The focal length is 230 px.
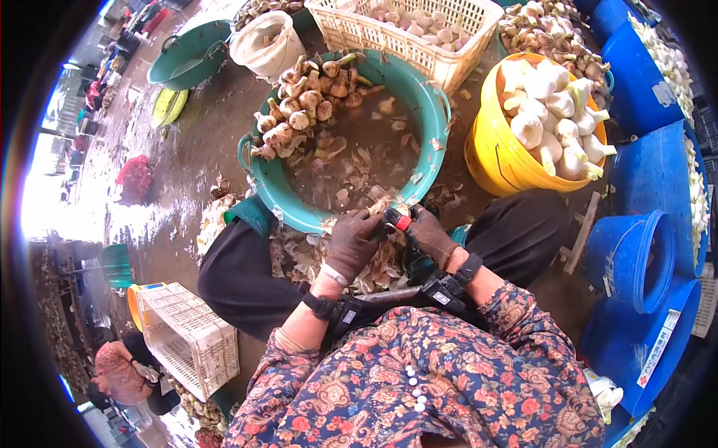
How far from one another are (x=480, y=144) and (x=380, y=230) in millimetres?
325

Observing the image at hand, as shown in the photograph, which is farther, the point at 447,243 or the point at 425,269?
the point at 425,269

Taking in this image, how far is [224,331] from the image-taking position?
2.419ft

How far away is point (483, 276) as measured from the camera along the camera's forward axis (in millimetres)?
321

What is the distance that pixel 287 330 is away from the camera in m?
0.33

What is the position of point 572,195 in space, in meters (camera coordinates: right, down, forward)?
(0.679, -0.108, 0.587)

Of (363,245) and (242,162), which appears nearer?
(363,245)

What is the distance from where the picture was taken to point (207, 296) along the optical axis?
35.0 cm

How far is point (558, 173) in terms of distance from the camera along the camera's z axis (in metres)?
0.35

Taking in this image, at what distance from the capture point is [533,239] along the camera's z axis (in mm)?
341

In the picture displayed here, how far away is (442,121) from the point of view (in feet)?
1.69

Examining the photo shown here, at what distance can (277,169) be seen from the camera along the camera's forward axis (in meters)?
0.65

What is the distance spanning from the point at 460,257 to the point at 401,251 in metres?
0.35

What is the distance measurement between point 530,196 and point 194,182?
1269 mm

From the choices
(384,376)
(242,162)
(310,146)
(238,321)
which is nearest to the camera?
(384,376)

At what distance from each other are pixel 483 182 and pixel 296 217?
525 millimetres

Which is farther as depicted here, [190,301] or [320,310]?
[190,301]

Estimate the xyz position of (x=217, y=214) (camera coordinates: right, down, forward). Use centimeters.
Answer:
(-57.1, -4.4, 67.7)

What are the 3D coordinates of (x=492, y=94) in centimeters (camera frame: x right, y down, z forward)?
(20.4, -23.7, 32.5)

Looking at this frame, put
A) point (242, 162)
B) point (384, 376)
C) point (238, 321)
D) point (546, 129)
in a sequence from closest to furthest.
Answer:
point (384, 376), point (546, 129), point (238, 321), point (242, 162)

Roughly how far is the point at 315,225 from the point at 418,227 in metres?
0.31

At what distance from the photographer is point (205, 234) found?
658 millimetres

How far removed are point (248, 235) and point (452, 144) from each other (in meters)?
0.63
